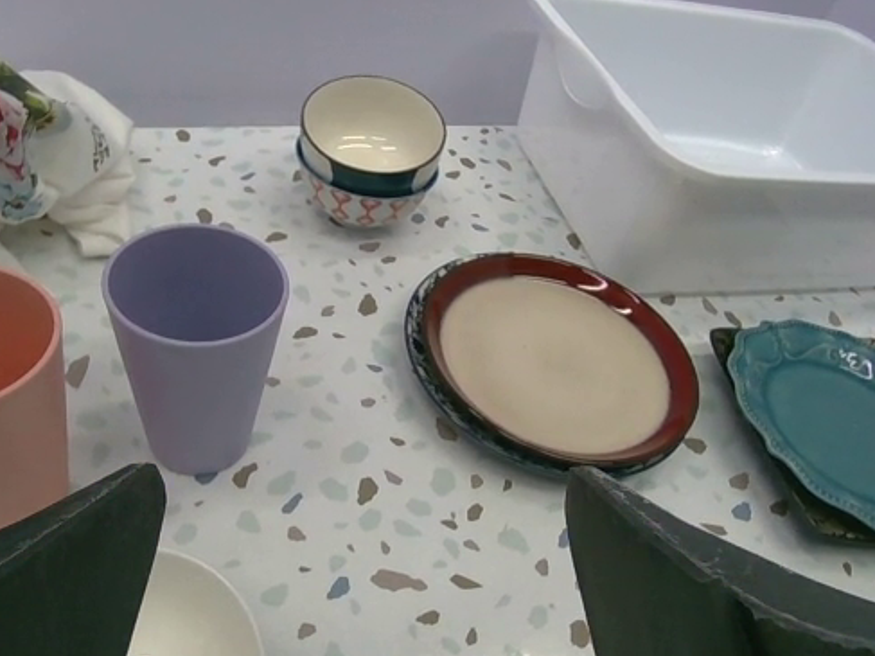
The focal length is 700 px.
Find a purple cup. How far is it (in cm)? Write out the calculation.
Position in the image: (196, 295)
Endpoints: (178, 226), (244, 452)
Span in pixels = √((244 − 178)² + (452 − 226)²) = 235 px
Physical span ≈ 13.6 cm
Depth = focal length × physical span / span in pixels = 700 × 13.6 / 235 = 40.5 cm
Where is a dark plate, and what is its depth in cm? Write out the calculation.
Position in the image: (439, 288)
Endpoints: (414, 297), (686, 433)
Span in pixels = √((686 − 414)² + (433 − 297)²) = 304 px
Physical span ≈ 20.7 cm
Depth = focal length × physical span / span in pixels = 700 × 20.7 / 304 = 47.7 cm
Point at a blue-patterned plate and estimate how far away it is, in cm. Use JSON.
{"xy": [866, 432], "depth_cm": 52.5}
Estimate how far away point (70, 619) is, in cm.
10.4
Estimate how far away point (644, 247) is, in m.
0.556
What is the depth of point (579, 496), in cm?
13.6
